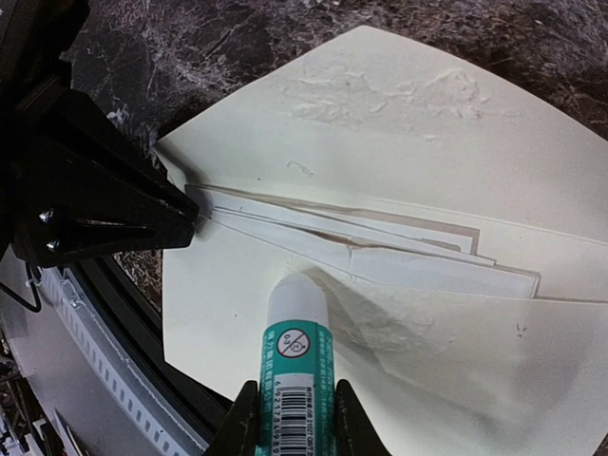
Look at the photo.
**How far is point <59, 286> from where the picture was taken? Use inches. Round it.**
about 10 inches

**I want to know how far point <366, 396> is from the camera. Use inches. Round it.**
about 5 inches

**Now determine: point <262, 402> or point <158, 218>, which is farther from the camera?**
point <158, 218>

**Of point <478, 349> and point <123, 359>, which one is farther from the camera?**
point <123, 359>

